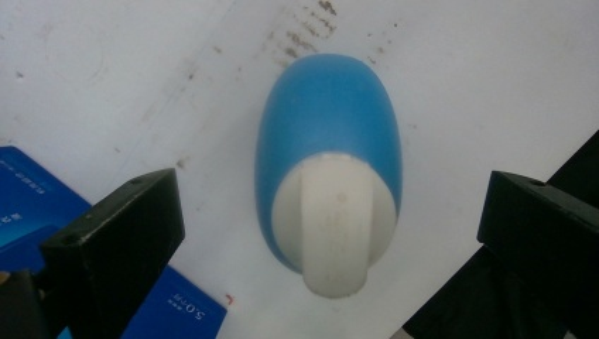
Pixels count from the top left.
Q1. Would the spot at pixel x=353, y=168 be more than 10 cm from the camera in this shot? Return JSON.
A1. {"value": false}

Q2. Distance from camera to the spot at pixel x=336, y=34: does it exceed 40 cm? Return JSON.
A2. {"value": false}

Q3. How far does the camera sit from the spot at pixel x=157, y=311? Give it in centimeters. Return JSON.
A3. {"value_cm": 24.0}

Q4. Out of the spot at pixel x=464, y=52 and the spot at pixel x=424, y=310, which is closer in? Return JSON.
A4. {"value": "spot at pixel x=464, y=52"}

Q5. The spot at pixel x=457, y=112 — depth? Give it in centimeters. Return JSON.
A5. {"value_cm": 25.7}

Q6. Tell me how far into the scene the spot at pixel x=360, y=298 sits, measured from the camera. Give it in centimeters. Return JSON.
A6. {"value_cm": 29.1}

